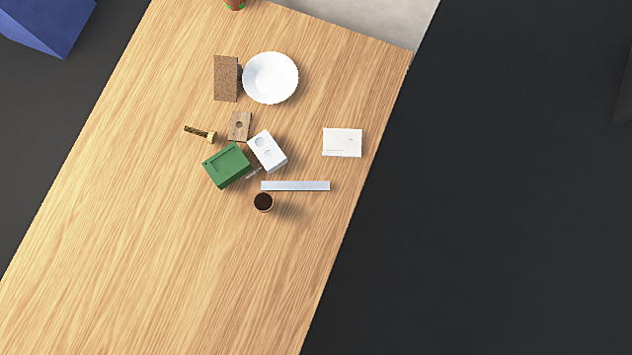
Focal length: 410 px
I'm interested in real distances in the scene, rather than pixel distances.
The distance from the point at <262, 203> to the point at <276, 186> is 6 centimetres.
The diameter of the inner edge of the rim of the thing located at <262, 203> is 5 centimetres.
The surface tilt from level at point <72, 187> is 0°.
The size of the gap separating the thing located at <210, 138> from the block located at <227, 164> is 4 centimetres.
